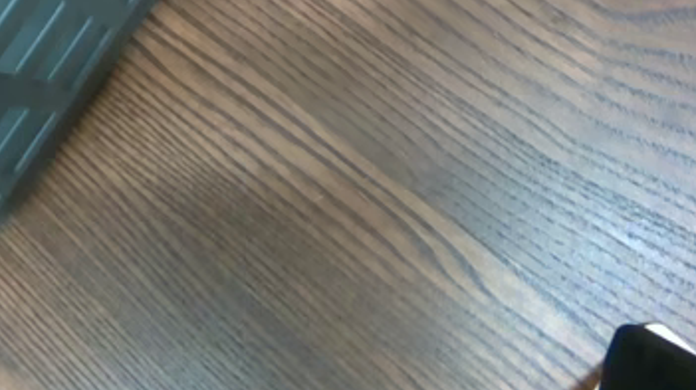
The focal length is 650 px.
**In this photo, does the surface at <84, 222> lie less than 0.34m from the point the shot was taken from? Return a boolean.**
true

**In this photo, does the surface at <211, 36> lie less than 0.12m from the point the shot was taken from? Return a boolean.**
false

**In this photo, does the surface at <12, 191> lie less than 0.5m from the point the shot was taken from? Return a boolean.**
true

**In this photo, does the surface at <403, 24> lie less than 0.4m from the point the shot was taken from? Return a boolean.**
true

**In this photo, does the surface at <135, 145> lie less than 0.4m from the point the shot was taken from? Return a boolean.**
true

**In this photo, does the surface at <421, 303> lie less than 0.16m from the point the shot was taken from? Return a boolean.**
false

